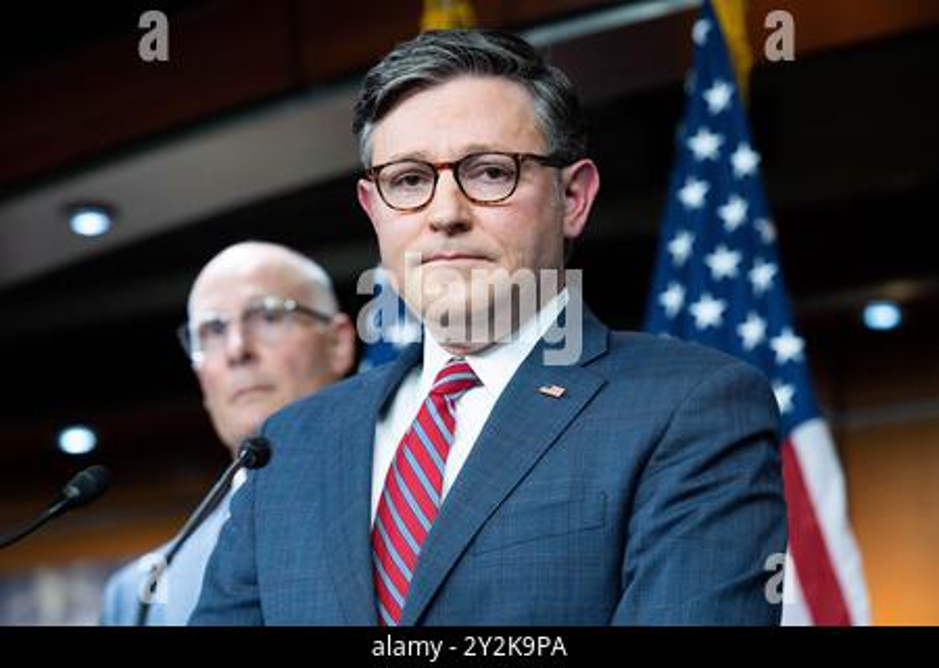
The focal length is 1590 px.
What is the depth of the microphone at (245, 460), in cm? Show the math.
Opposite edges: (267, 440), (134, 617)
Physical size across the line of sight: about 26.3 cm
Size in the image = sqrt((267 - 134)^2 + (617 - 440)^2) = 221 px
Depth = focal length * physical size / size in the image = 1590 * 26.3 / 221 = 189.2 cm
